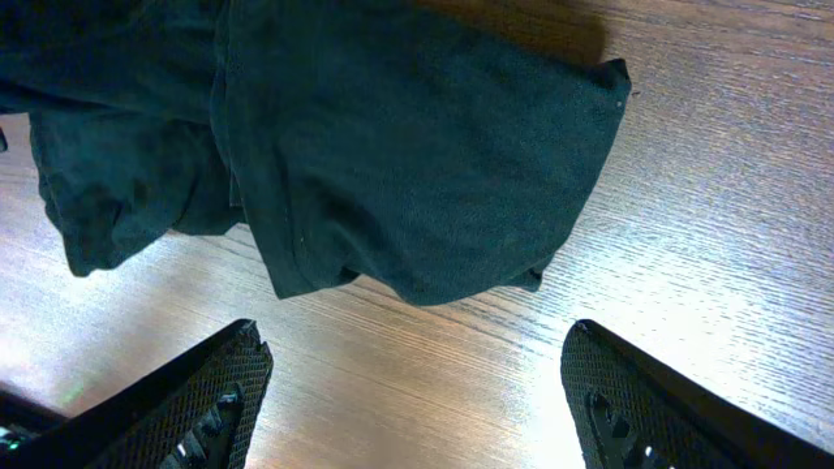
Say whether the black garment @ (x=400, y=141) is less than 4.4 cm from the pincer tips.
No.
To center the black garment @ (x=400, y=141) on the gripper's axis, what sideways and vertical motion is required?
0.6 cm to the left, 3.3 cm up.
